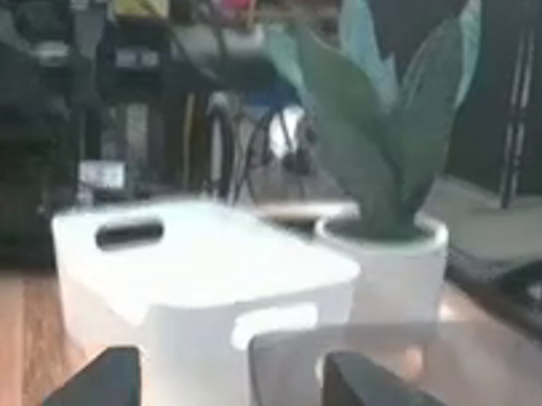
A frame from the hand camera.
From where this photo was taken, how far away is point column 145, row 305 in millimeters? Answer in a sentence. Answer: The camera is 481 mm from point column 145, row 305.
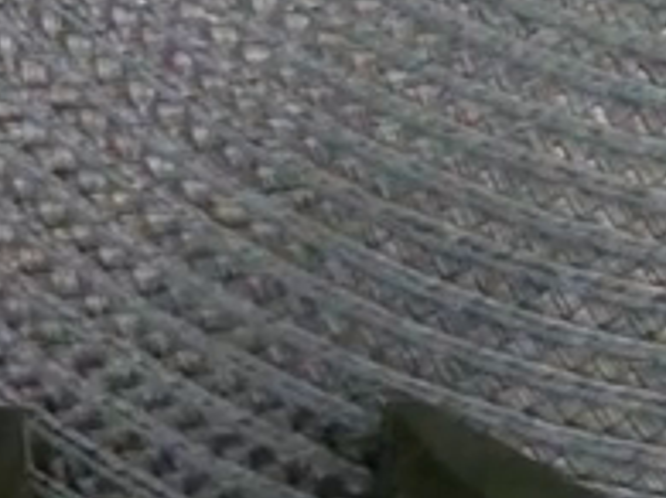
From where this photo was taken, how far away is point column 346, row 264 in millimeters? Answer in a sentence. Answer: The camera is 119 mm from point column 346, row 264.
